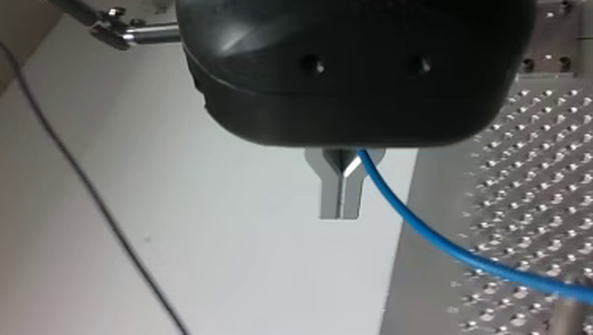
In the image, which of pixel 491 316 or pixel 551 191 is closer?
pixel 491 316

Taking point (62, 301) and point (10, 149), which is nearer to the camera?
point (62, 301)

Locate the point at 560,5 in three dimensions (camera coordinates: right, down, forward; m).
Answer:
(0.261, -0.160, 0.477)

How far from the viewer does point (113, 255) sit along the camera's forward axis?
1.279 meters

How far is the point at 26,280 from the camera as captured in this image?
134.9 centimetres

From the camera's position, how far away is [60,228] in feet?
4.691

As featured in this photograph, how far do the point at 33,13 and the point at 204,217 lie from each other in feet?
5.494

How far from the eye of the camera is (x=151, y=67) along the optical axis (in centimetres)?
169.2

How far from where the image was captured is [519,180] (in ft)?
1.265

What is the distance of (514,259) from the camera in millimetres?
349

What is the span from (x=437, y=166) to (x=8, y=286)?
53.77 inches

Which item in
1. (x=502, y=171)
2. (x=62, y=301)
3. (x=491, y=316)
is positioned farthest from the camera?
(x=62, y=301)

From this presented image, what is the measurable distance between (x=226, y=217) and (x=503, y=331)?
2.869 ft

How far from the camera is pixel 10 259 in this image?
1428mm

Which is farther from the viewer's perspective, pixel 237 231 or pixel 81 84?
pixel 81 84

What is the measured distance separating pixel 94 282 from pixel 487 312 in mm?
1142

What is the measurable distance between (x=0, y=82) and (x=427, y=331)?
239.3 centimetres

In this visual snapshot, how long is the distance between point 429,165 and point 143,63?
4.926 ft

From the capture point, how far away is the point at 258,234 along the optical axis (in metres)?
1.079

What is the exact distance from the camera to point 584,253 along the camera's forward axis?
33.6cm

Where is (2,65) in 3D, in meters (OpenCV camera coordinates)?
(-1.315, -0.455, 2.191)

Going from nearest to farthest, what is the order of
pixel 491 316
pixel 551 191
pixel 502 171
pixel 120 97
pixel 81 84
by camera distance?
1. pixel 491 316
2. pixel 551 191
3. pixel 502 171
4. pixel 120 97
5. pixel 81 84

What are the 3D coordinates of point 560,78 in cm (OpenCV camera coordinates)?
(23.7, -8.0, 43.2)
